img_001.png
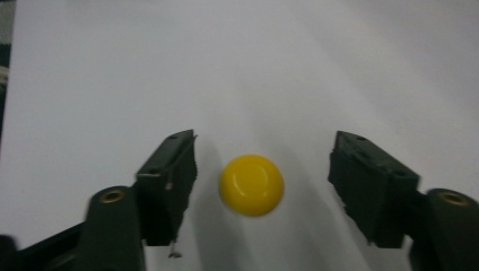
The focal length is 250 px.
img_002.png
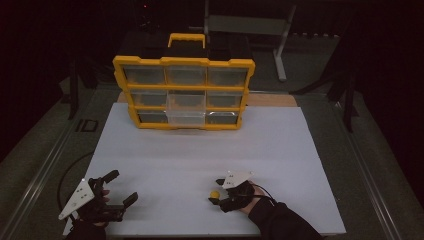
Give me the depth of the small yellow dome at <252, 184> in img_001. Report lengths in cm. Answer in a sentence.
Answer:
In camera coordinates, the small yellow dome at <252, 184> in img_001 has a depth of 11.0 centimetres.
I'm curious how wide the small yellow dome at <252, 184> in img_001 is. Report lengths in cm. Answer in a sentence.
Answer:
Side to side, the width of the small yellow dome at <252, 184> in img_001 is about 2.9 centimetres.
